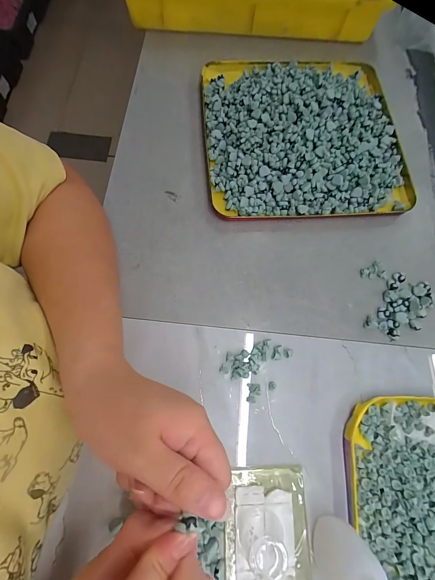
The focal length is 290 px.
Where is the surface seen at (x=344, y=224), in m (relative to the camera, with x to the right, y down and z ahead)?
(0.147, -0.076, 0.340)

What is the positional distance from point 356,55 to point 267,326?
44.6cm

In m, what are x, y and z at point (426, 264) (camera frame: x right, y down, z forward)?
(0.232, -0.029, 0.325)

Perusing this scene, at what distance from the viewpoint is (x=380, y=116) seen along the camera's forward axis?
1.198 feet

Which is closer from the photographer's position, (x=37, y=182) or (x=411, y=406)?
(x=37, y=182)

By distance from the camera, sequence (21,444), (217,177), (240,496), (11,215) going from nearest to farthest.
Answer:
1. (21,444)
2. (11,215)
3. (240,496)
4. (217,177)

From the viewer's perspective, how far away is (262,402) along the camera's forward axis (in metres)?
0.277

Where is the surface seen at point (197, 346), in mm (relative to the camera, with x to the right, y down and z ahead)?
(-20, 56, 291)

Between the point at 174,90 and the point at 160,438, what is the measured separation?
16.83 inches

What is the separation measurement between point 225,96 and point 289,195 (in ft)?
0.522

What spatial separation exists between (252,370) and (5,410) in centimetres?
19.2

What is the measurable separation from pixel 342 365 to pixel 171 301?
185 millimetres

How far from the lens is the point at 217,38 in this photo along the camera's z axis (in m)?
0.438

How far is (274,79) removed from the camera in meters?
0.375

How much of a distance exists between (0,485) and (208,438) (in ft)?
0.409

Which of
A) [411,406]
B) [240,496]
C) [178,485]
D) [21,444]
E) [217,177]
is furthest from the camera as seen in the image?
[217,177]

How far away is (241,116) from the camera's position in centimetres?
34.9

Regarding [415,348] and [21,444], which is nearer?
[21,444]

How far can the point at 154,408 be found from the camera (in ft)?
0.560

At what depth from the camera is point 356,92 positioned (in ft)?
1.217

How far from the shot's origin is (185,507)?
0.154 meters

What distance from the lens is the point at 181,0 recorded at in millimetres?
390

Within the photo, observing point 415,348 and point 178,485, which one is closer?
point 178,485
